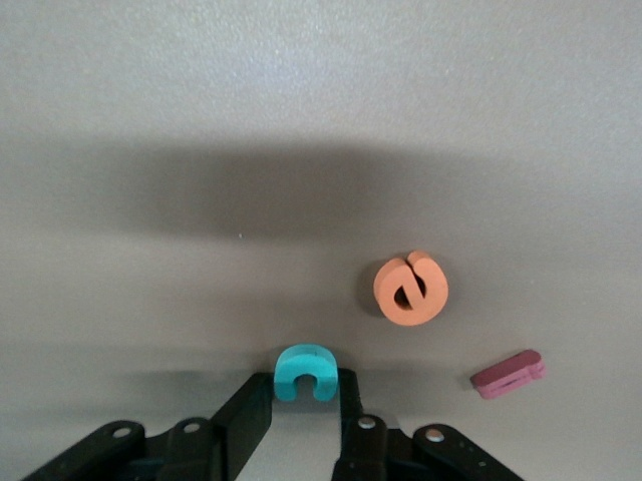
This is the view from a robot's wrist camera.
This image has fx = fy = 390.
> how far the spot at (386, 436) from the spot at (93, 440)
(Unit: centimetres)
Approximately 8.3 cm
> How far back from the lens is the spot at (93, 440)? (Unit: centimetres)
Approximately 10.8 cm
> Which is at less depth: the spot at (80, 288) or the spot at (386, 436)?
The spot at (386, 436)
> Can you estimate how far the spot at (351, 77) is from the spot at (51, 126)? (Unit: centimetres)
Approximately 9.4 cm
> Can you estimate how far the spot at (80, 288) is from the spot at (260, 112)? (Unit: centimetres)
Approximately 8.7 cm
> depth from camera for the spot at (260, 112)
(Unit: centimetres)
Approximately 12.2 cm
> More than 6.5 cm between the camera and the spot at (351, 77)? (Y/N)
Y
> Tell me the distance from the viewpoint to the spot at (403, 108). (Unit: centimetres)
Approximately 12.5 cm
